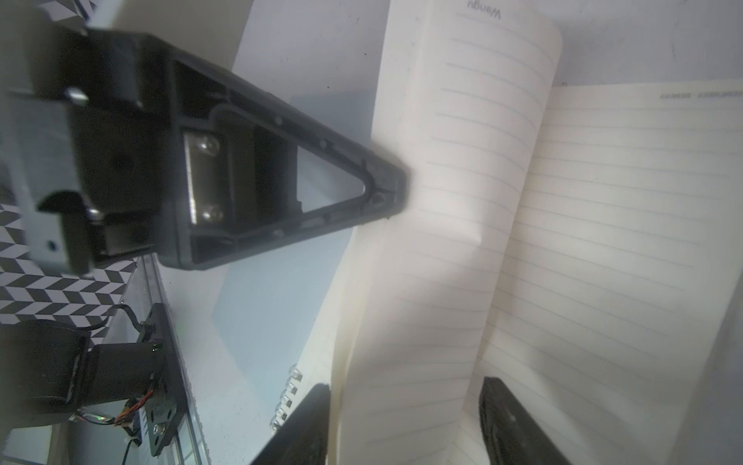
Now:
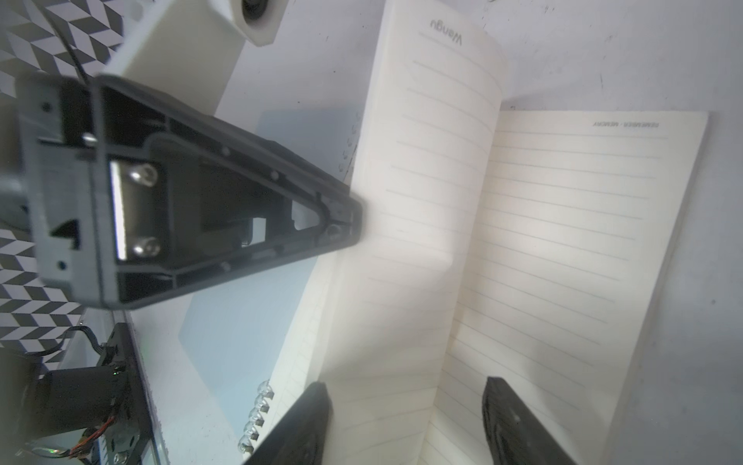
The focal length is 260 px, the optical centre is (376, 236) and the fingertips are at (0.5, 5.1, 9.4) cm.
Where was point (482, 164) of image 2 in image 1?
[530, 139]
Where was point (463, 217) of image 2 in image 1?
[506, 191]
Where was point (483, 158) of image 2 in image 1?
[532, 132]
